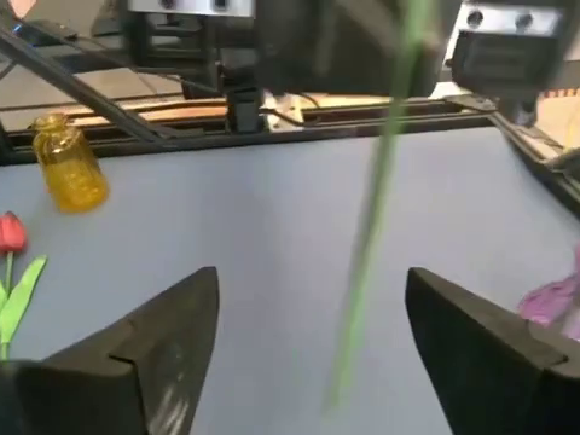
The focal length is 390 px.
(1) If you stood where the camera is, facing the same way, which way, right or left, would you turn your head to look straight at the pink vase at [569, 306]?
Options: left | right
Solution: right
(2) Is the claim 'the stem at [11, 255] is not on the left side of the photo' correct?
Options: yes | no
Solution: no
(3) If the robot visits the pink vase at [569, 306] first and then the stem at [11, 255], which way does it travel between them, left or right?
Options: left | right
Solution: left
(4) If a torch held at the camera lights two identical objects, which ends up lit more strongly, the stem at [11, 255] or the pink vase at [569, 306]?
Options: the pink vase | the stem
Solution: the pink vase
